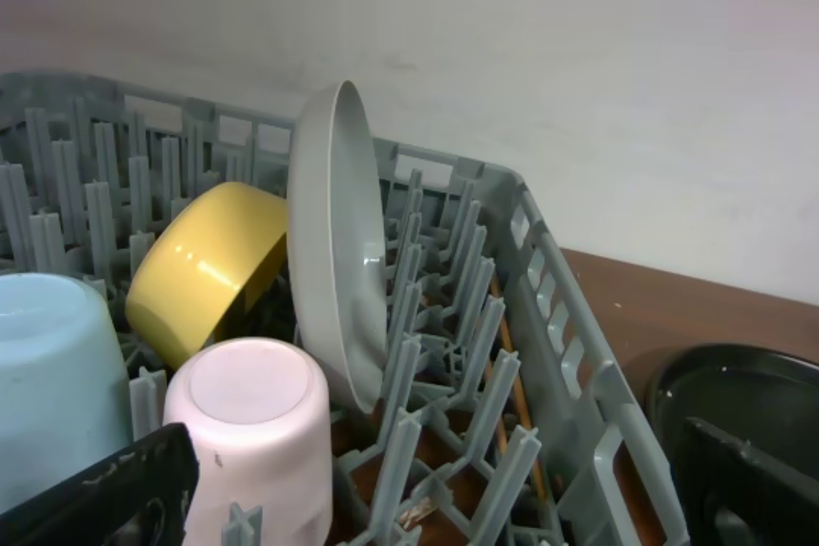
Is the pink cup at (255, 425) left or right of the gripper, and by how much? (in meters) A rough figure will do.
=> Left: 0.06 m
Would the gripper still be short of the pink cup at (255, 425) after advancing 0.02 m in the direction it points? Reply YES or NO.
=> YES
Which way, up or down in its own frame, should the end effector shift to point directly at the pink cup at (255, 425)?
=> Down
